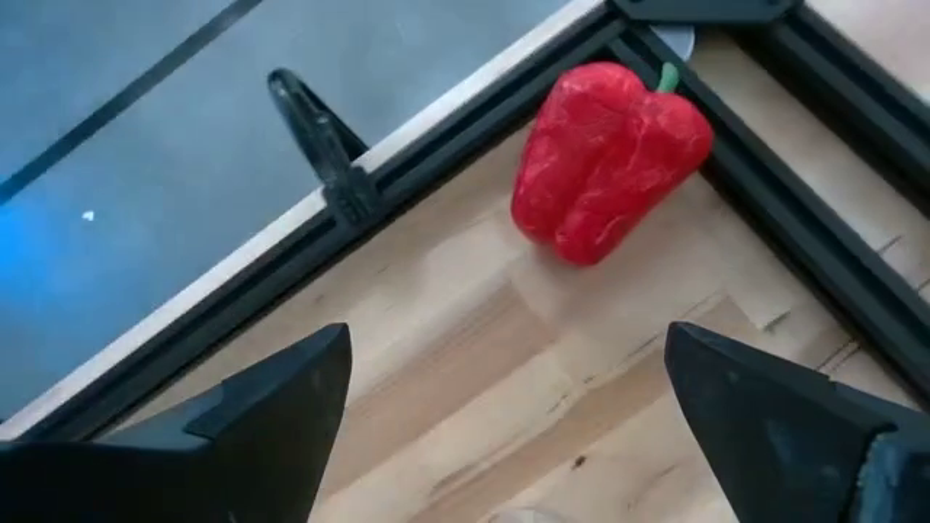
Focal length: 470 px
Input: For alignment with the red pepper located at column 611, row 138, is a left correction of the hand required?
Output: no
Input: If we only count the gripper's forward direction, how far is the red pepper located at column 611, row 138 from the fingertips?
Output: About 84 millimetres along the axis.
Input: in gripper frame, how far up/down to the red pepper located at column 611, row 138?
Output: Go 38 millimetres up.
